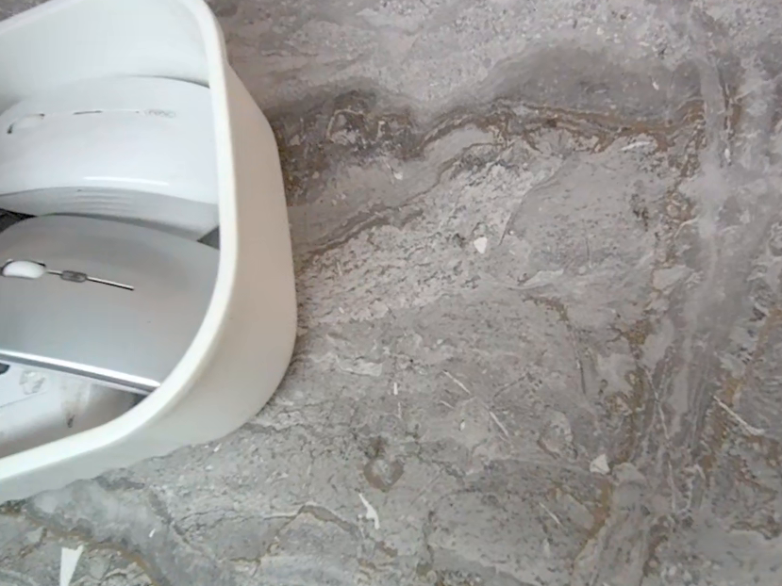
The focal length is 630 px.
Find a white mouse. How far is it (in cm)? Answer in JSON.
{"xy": [100, 148], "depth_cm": 23.9}
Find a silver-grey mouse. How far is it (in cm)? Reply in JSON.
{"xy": [81, 297], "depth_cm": 21.6}
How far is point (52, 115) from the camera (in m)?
0.249
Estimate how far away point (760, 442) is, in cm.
20.0
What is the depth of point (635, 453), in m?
0.208
